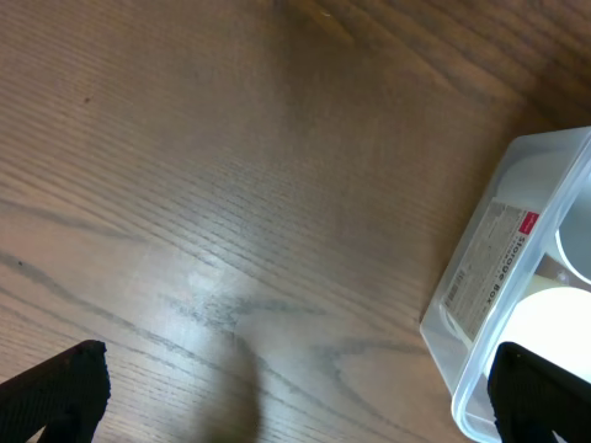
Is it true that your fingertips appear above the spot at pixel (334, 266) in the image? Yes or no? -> No.
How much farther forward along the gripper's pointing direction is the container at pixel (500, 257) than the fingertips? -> In the pointing direction, the distance still to close between the jaws and the container at pixel (500, 257) is 12.0 cm.
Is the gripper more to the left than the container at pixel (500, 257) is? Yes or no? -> Yes.
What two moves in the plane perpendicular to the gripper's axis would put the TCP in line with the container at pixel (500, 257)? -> Aligning the claw with the container at pixel (500, 257) in the gripper frame takes 11.6 cm right and 4.3 cm down.
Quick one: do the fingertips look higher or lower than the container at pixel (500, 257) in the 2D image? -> The fingertips are lower in the 2D image.
